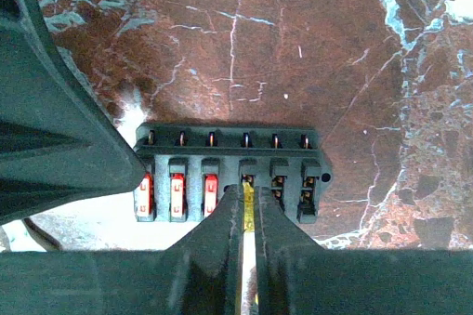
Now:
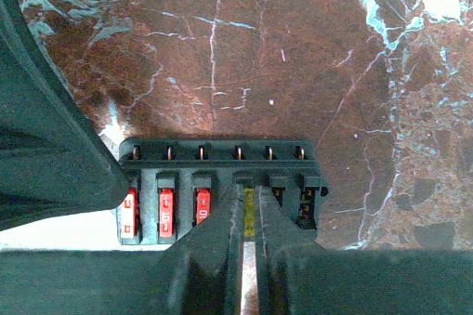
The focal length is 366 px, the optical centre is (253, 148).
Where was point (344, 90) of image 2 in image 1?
[357, 88]
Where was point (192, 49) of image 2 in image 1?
[213, 43]
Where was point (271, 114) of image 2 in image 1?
[285, 108]
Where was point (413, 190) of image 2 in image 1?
[417, 186]
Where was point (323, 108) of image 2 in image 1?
[336, 104]
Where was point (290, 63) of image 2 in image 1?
[306, 60]
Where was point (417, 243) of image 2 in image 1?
[416, 235]
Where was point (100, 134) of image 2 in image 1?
[124, 119]
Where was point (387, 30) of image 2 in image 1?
[406, 30]
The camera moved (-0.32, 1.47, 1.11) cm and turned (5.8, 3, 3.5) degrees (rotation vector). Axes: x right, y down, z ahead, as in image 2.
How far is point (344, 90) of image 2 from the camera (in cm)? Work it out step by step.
In image 1: (357, 88)
Lens distortion: small
Corrected for the turn = (357, 88) rotated by (-5.8, -3, -3.5) degrees = (333, 121)
Disparity in y = 121 - 90 = 31 px
Pixels from centre = 121 - 148 = -27 px
Depth = (focal length * move down - pixels from centre * move ahead) / disparity = (366 * 1.47 - (-27) * 1.11) / 31 = (538.02 - (-29.97)) / 31 = 567.99 / 31 = 18.3 cm
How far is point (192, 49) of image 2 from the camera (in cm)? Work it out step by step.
In image 1: (213, 43)
Lens distortion: small
Corrected for the turn = (213, 43) rotated by (-5.8, -3, -3.5) degrees = (189, 85)
Disparity in y = 85 - 49 = 36 px
Pixels from centre = 85 - 148 = -63 px
Depth = (focal length * move down - pixels from centre * move ahead) / disparity = (366 * 1.47 - (-63) * 1.11) / 36 = (538.02 - (-69.93)) / 36 = 607.95 / 36 = 16.9 cm
